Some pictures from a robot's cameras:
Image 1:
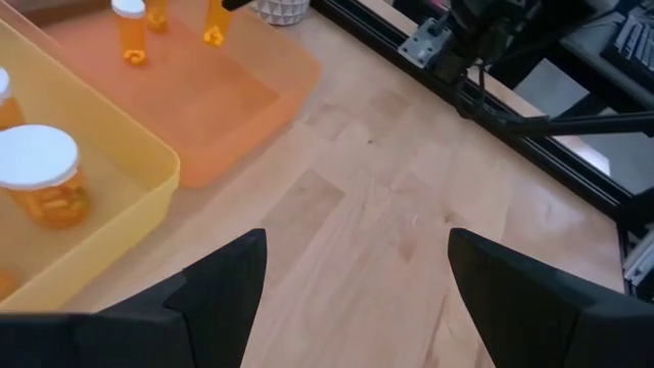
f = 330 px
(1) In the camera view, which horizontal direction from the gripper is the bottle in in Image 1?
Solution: left
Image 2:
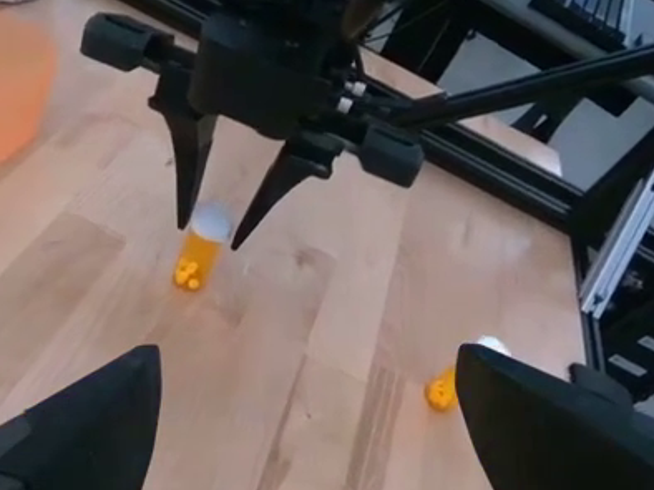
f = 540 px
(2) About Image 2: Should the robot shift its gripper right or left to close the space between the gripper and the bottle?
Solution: left
